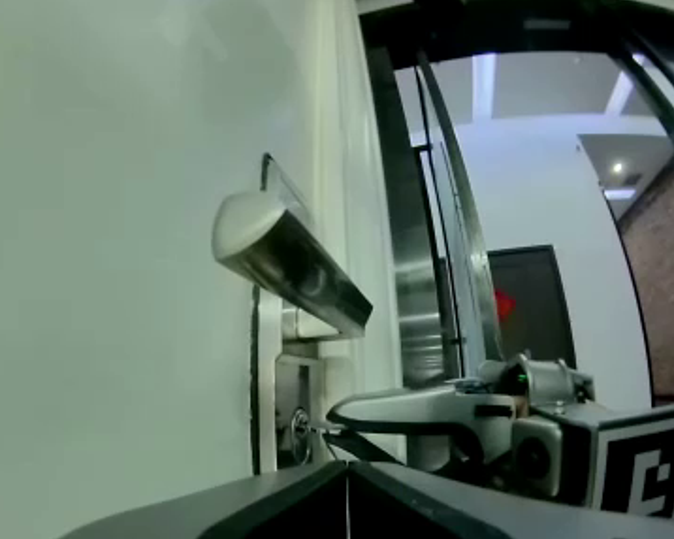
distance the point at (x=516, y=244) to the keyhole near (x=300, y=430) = 258.4 cm
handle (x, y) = (x=300, y=268)
